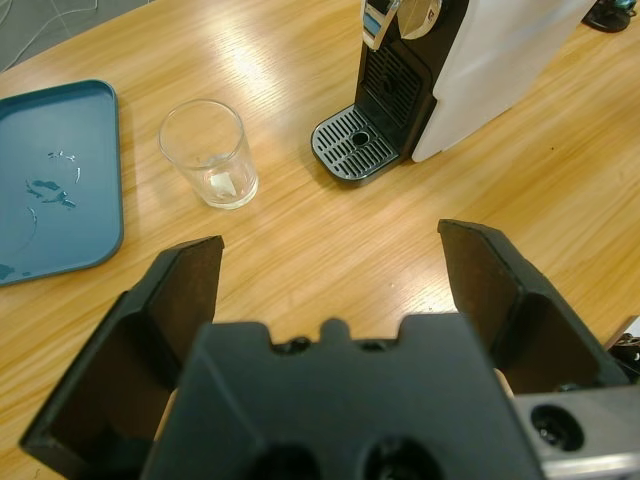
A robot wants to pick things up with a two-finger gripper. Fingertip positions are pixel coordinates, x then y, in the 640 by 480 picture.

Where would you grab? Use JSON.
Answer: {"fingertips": [[162, 165], [251, 128]]}

